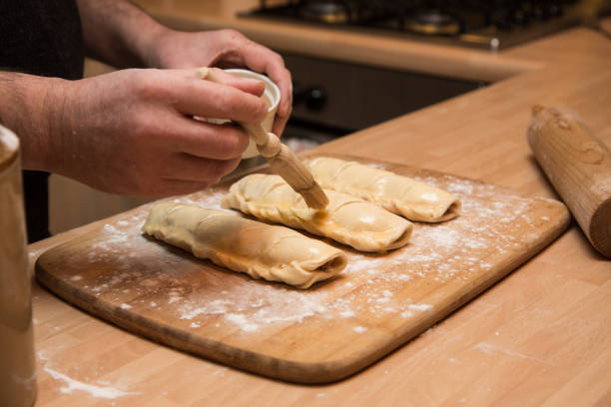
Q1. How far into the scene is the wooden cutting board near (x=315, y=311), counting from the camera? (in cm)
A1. 74.1 centimetres

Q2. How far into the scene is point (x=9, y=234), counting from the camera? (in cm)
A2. 60.5 centimetres

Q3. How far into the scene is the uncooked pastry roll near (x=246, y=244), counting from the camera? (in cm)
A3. 80.8 centimetres

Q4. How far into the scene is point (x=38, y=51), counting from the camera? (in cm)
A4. 94.9 centimetres

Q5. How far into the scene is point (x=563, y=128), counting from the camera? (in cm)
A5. 96.5 centimetres

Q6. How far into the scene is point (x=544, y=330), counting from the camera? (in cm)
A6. 72.9 centimetres

